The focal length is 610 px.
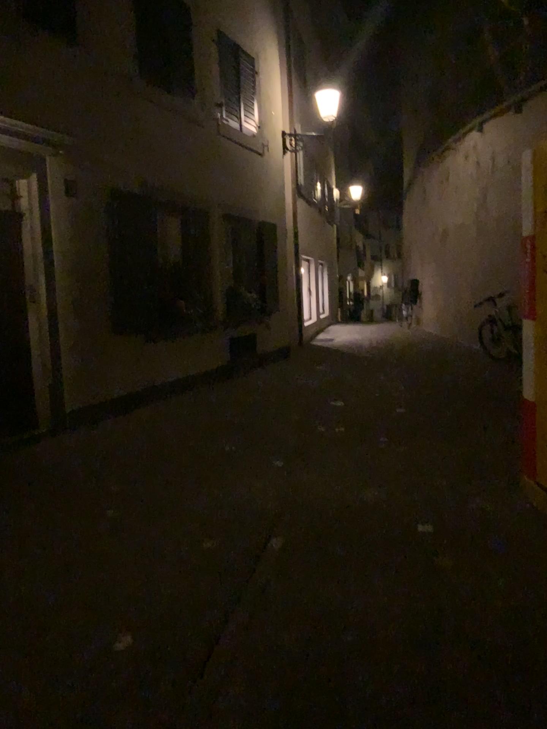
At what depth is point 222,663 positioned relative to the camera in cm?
242

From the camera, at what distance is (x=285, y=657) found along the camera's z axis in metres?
2.44

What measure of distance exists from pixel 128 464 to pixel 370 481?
6.35 ft

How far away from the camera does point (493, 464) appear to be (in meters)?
4.49

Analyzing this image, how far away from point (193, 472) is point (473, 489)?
6.78 feet

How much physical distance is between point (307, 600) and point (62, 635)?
110 cm

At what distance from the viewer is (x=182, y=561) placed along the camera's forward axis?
3293mm

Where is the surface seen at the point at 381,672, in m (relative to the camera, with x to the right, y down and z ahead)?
(0.41, 1.19, 2.29)

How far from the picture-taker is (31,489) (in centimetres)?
439

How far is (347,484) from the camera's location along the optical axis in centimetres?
443

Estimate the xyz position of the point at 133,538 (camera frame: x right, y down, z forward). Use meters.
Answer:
(-0.81, 1.07, 3.56)

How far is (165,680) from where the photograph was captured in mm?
2318

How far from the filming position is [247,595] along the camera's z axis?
294cm

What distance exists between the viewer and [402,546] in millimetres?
3385

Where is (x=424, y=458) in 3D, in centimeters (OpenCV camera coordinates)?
(119, 80, 475)

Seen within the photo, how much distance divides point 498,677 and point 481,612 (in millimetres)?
473
